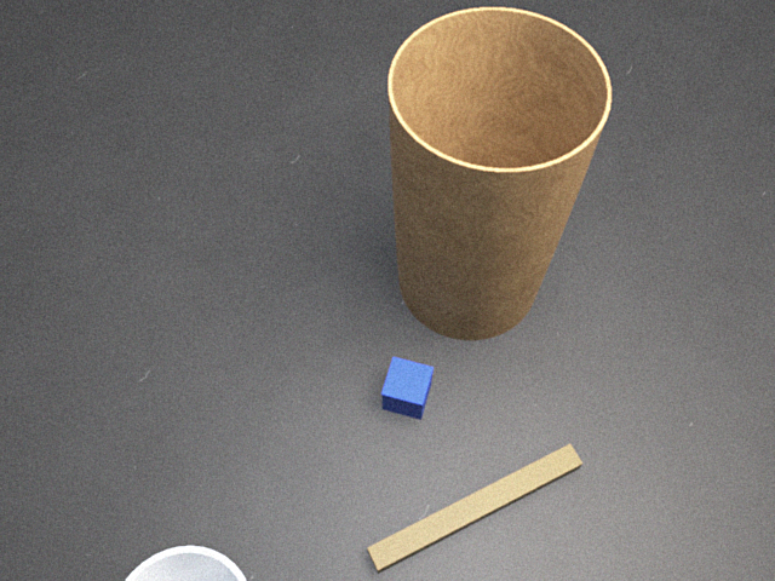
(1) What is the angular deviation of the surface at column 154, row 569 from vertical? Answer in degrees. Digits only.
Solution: 8
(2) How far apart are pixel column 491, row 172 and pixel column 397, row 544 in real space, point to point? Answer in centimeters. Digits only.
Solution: 27.0
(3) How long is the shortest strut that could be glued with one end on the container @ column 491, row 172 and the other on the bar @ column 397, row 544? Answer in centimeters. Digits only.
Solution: 10.5
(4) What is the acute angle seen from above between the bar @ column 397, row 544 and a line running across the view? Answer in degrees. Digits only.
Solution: 27
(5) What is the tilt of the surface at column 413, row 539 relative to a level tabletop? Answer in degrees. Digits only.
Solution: 0
